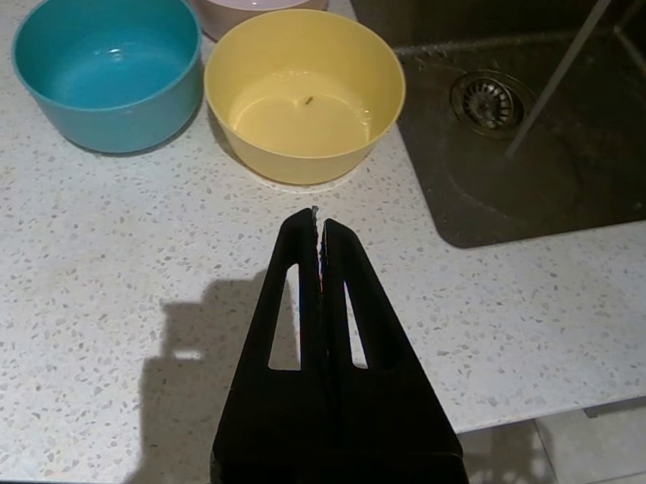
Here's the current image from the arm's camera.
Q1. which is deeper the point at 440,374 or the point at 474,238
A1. point at 474,238

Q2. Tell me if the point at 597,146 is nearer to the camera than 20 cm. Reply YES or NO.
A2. NO.

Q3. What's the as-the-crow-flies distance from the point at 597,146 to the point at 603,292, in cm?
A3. 11.4

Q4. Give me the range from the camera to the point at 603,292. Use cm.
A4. 30.6

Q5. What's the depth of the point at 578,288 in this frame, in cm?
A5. 30.6

